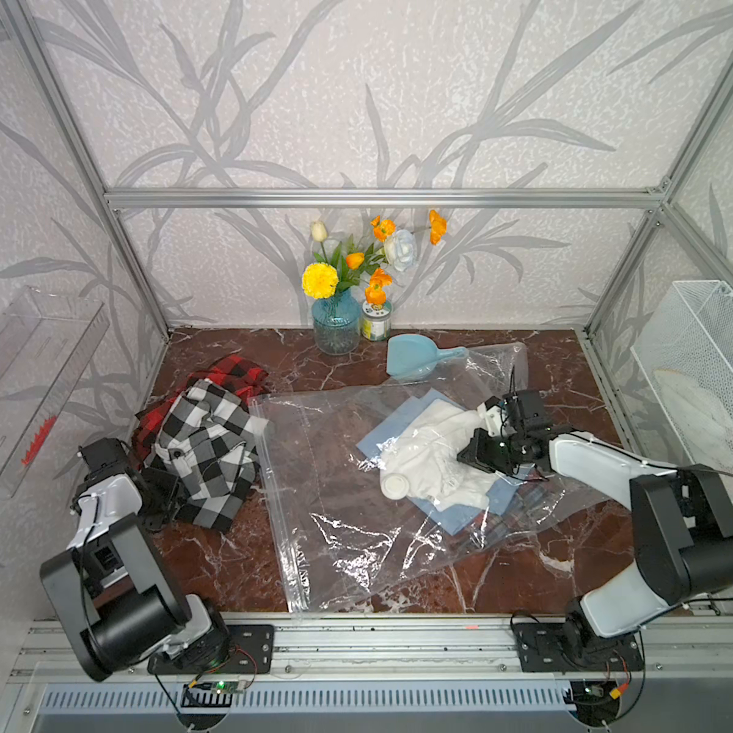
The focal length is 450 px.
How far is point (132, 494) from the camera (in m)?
0.62
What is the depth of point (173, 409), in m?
0.90
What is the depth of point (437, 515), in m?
0.87
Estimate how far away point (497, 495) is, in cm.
89.6
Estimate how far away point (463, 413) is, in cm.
100.0
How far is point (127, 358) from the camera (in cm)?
110.4
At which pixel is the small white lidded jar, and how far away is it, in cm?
(375, 327), 117.5 cm
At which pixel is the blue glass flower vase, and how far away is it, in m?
(336, 333), 1.109 m
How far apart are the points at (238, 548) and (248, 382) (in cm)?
38.3
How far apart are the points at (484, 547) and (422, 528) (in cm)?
12.4
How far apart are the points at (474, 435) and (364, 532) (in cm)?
26.9
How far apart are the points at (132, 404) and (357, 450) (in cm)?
58.5
